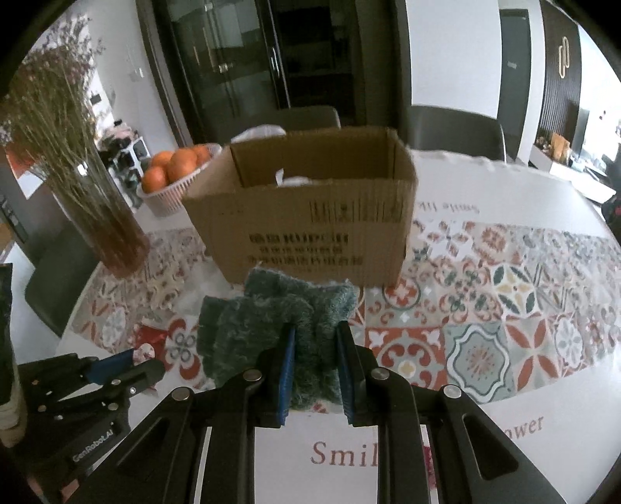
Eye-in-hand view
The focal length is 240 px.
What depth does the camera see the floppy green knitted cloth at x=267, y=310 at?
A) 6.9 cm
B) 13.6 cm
B)
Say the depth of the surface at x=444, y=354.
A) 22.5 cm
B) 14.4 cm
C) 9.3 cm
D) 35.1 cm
A)
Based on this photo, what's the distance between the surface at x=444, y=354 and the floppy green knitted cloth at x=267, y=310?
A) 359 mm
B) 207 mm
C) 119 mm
B)
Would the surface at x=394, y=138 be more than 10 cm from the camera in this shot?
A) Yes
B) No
A)
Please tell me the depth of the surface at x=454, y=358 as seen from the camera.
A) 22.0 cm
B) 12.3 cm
A)
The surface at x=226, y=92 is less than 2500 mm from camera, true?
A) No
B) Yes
B)
